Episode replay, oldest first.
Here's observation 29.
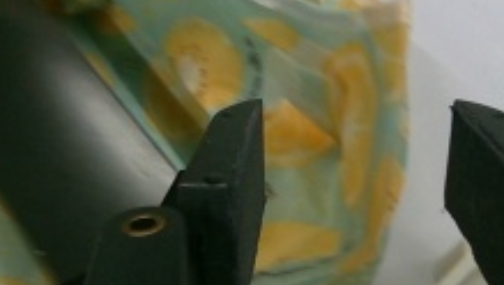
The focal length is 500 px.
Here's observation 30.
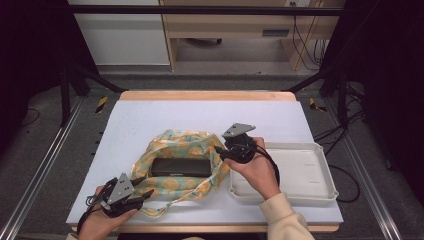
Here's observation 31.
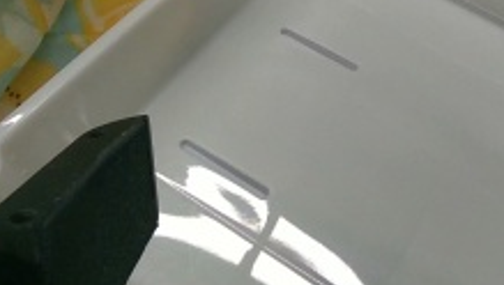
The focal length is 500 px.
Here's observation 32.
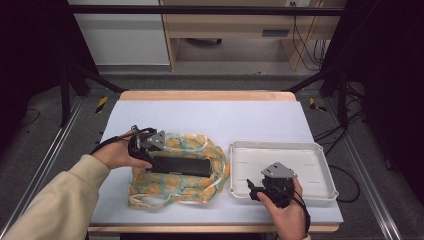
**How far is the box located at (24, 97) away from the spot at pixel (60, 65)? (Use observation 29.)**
1.7cm

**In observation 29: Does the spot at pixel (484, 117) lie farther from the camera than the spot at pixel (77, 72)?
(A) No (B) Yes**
A

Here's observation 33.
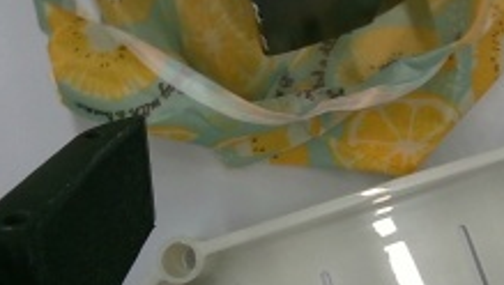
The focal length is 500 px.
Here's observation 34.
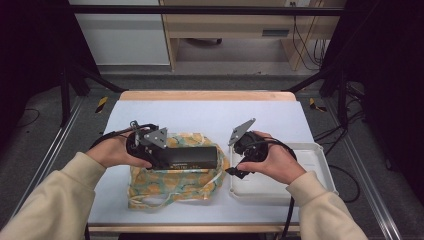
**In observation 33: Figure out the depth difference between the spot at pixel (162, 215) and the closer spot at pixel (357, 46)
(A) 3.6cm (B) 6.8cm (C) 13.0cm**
A

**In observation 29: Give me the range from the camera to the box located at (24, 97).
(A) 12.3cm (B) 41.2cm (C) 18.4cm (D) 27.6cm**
C

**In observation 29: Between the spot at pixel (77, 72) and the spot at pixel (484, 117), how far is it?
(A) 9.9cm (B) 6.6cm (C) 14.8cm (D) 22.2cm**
C

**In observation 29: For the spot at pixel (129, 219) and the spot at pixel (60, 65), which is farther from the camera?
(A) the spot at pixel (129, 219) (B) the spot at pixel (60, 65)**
B

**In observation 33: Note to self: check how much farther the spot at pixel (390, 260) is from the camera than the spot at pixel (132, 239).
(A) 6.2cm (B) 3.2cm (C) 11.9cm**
C

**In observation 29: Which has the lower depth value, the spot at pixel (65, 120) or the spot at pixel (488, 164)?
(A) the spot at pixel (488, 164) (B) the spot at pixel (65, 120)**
A

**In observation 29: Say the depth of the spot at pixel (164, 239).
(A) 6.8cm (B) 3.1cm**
A

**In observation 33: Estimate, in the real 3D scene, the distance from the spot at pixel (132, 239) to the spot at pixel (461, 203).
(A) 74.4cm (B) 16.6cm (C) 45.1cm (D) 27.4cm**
B

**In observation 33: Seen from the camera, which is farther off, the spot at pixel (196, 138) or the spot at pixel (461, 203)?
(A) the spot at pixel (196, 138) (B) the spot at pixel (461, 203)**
B

